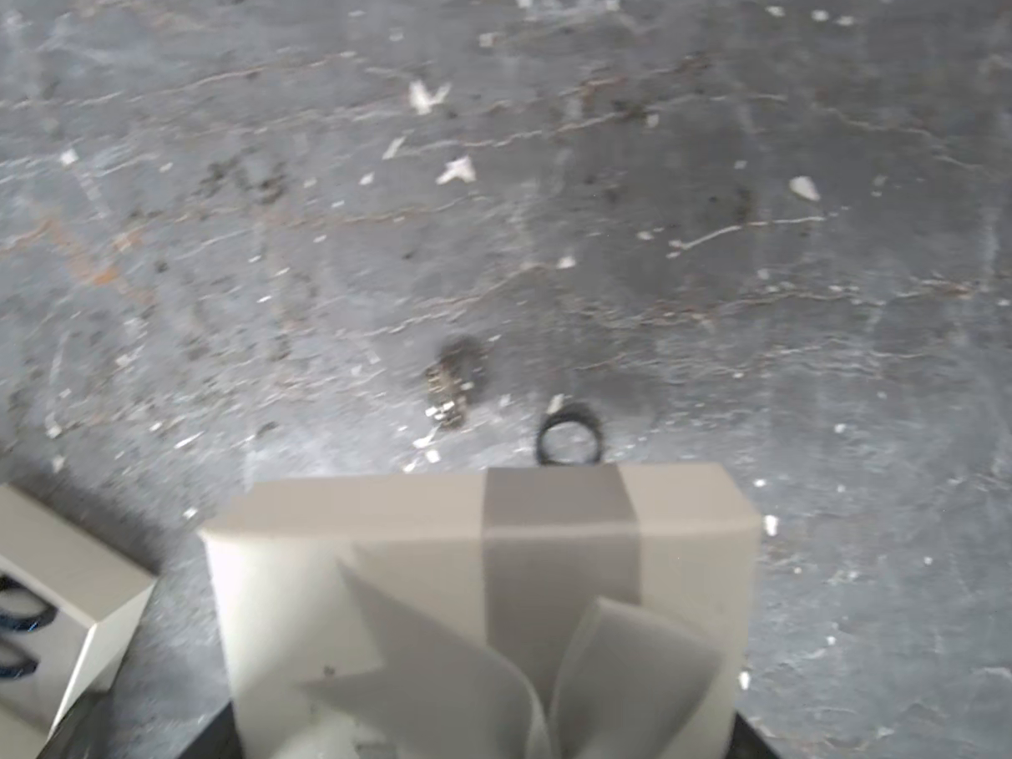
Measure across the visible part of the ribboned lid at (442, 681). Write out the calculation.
Real size ~ 6.9 cm
Opposite edges: (229, 681), (743, 681)
Apparent size = 743 - 229 = 514 px
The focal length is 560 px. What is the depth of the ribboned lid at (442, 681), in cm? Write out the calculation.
Depth = focal length * real size / apparent size = 560 * 6.9 / 514 = 7.5 cm
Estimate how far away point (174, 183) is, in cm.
19.8
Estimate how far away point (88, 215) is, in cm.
20.3
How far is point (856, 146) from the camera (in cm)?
17.7
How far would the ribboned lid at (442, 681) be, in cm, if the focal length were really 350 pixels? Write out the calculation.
Depth = focal length * real size / apparent size = 350 * 6.9 / 514 = 4.7 cm
